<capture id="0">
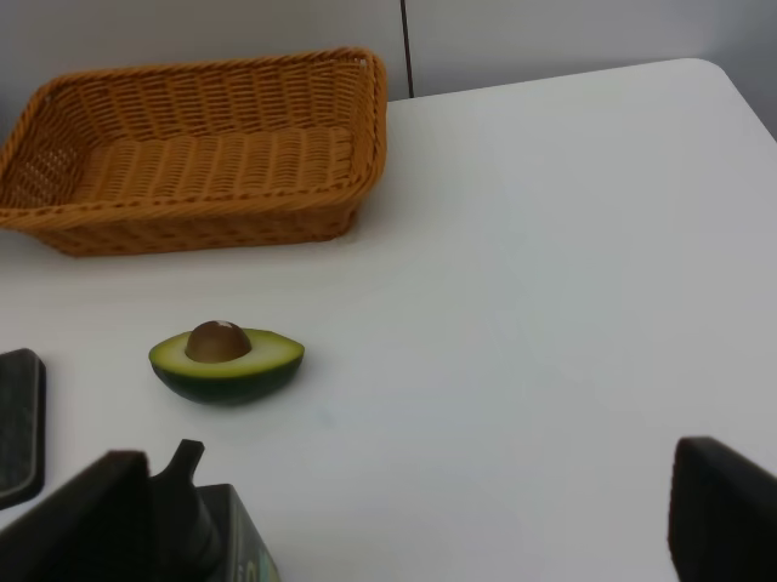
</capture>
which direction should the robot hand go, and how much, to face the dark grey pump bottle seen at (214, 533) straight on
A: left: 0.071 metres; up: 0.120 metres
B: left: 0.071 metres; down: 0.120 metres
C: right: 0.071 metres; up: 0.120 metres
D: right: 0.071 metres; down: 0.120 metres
B
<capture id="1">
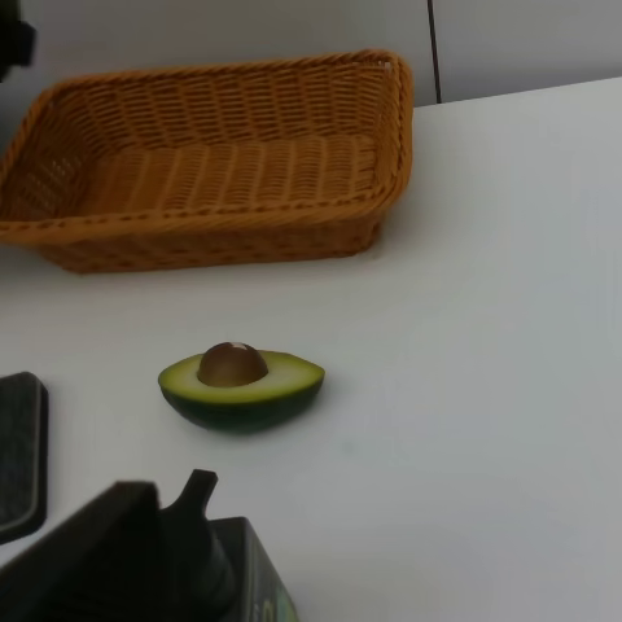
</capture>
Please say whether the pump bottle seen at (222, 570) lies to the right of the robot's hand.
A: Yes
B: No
B
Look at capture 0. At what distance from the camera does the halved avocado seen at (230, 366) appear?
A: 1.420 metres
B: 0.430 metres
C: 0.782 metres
B
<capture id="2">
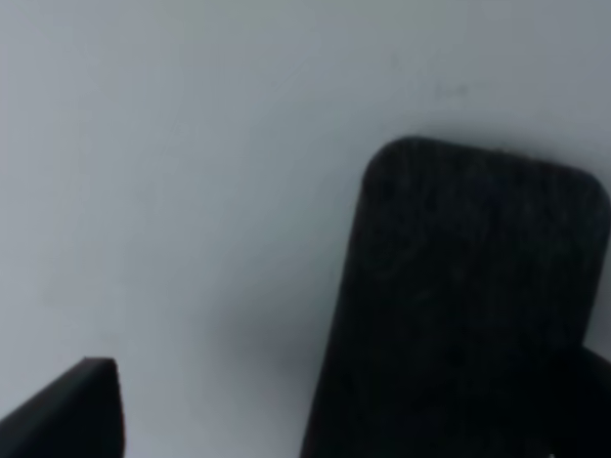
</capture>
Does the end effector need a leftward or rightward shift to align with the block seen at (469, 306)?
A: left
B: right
B
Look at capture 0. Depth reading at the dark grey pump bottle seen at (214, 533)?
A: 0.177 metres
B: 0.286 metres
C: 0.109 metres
B
